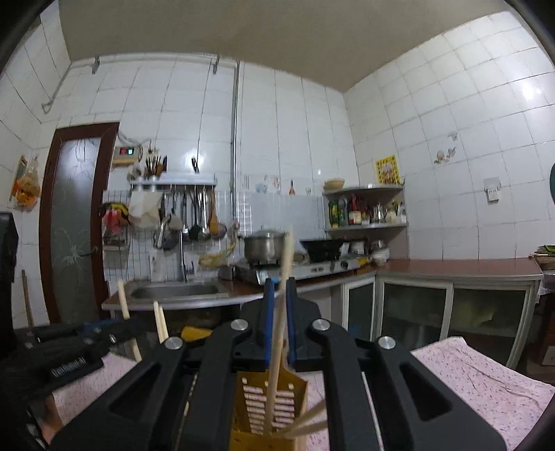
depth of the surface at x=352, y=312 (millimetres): 1178
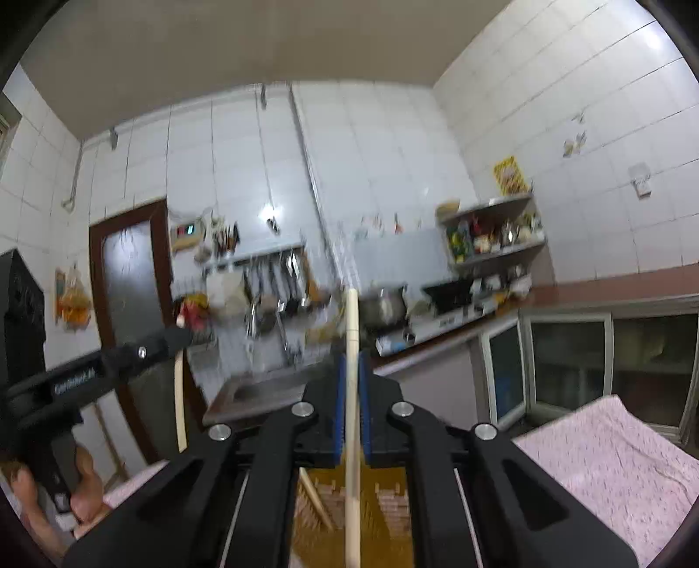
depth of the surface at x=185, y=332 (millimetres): 158
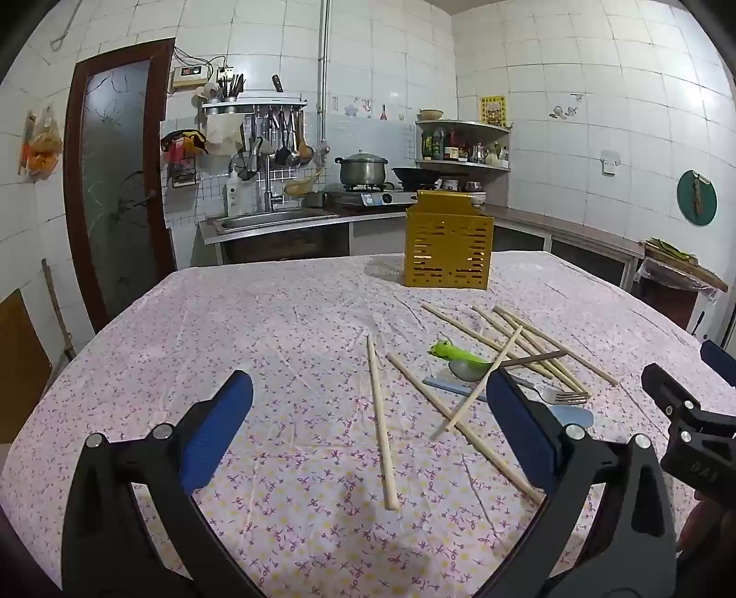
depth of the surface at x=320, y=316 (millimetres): 390
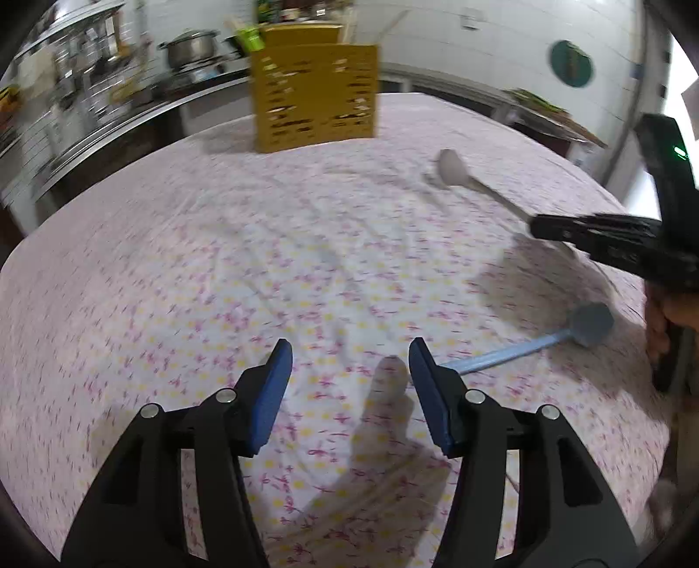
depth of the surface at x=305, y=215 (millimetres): 203
